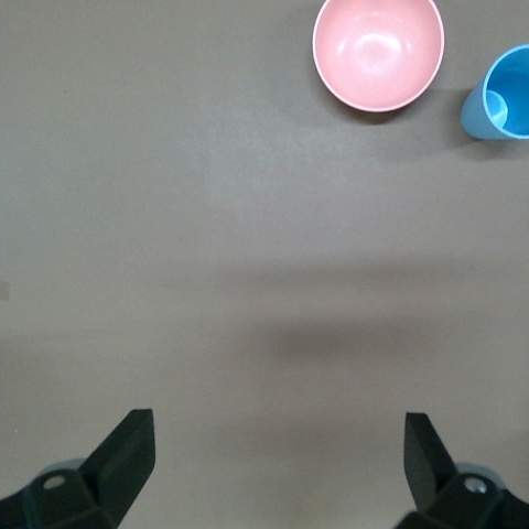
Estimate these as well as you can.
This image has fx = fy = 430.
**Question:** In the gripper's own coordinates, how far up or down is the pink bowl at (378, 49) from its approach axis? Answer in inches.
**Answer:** It's 10.5 inches up in the gripper's frame.

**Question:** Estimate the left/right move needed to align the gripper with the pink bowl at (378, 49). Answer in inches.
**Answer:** 3.5 inches right, more or less.

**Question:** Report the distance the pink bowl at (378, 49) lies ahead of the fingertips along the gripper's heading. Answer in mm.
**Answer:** 348 millimeters in the pointing direction.

